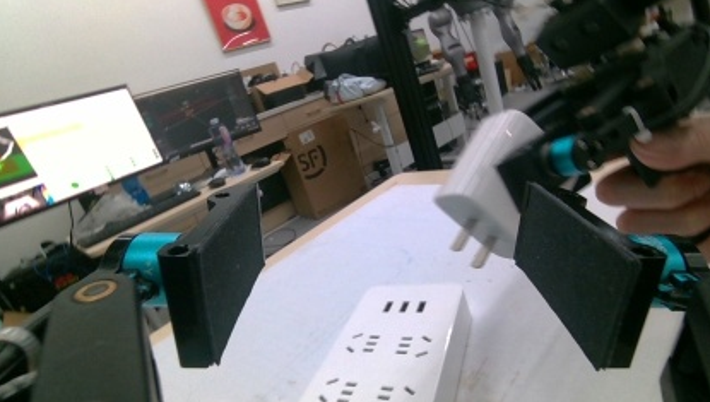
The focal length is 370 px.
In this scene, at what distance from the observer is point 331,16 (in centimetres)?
373.2

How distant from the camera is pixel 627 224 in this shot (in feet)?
0.678

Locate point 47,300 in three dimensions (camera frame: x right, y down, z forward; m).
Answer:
(-1.868, 0.603, 2.248)

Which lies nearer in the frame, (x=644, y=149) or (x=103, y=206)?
(x=644, y=149)

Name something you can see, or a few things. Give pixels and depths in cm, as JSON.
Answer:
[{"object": "charger", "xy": [491, 180], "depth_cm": 14.8}]

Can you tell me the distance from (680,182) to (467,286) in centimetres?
19.2

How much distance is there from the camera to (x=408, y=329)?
264mm

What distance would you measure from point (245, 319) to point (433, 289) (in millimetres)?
224

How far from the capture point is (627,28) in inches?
6.25

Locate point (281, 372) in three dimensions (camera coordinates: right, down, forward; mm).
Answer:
(-62, 144, 311)

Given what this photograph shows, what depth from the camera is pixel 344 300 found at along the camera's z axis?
15.06 inches

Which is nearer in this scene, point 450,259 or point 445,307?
point 445,307

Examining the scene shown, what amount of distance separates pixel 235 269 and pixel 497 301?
0.270 meters

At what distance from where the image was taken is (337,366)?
0.252 m

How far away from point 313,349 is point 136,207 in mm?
1521

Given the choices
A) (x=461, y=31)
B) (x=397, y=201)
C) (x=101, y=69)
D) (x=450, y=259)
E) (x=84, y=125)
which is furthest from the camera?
(x=101, y=69)

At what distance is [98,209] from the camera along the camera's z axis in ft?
4.912

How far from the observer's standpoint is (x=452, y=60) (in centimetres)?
202.7
